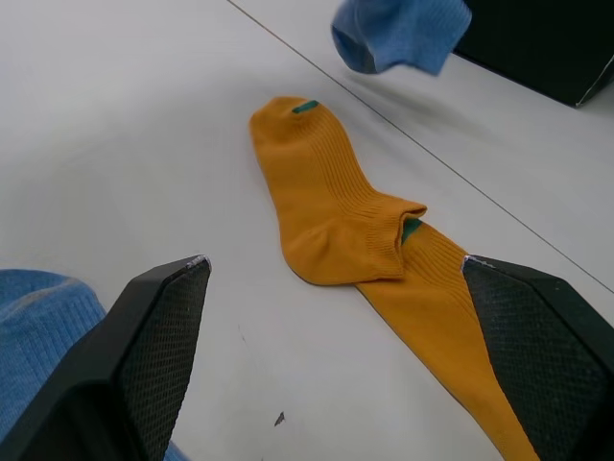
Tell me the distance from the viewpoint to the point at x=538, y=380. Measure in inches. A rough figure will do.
3

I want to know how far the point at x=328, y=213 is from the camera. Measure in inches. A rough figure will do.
10

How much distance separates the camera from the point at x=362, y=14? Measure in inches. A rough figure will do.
13

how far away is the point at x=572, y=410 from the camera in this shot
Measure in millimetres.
63

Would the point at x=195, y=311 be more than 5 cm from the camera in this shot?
Yes

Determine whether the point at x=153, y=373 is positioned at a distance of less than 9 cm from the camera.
Yes

